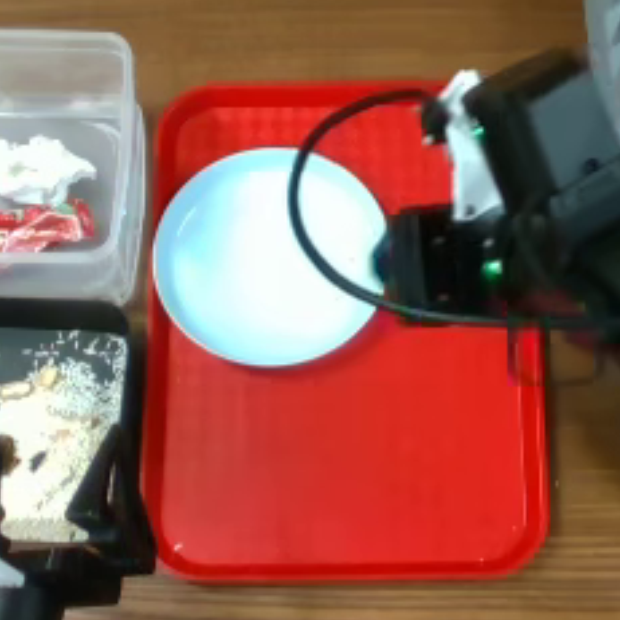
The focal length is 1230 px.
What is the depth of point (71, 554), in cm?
67.6
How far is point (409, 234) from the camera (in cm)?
66.4
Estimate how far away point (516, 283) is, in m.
0.638
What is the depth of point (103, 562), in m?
0.712
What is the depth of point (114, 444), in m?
0.721
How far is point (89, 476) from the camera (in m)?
0.697
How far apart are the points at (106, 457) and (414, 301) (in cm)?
20.1
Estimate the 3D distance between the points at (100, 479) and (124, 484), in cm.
3.7
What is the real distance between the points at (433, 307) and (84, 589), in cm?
25.4
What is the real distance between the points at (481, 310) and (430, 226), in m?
0.056
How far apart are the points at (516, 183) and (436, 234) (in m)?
0.092
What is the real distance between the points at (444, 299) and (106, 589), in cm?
25.4
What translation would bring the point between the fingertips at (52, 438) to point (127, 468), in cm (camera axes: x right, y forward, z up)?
5.1, -2.5, -1.7
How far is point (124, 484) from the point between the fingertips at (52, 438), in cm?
6.2
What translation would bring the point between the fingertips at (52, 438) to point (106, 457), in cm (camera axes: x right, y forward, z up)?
4.3, -4.6, -0.9
